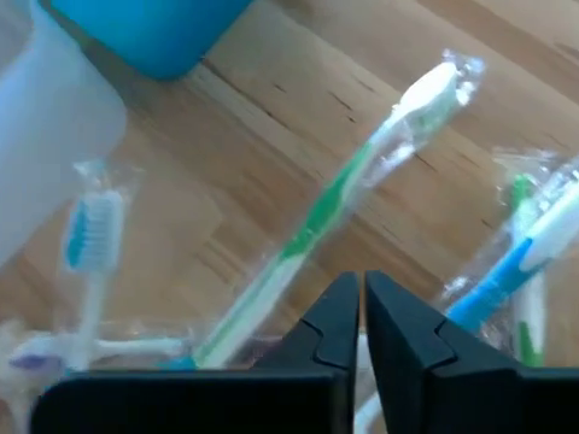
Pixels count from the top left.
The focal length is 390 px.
distance camera the surface at (557,94)
Measure in mm. Digits only. -> 165
Is the separation between the surface at (531,233) and the camera under 300 millimetres? -> yep
Along the viewing direction, how far away is the surface at (528,59)? Measure in mm. Digits only. -> 170
For this image, determine the depth of the surface at (57,132). Measure in mm. Digits only. -> 160
Can you tell how far the surface at (338,117) is from the camera? Measure in mm. Digits only. -> 180
Can you tell how far the surface at (127,364) is from the camera? Measure in mm. Digits only. -> 169
What's the camera depth reading for the surface at (282,157)? Measure in mm. Digits only. -> 180
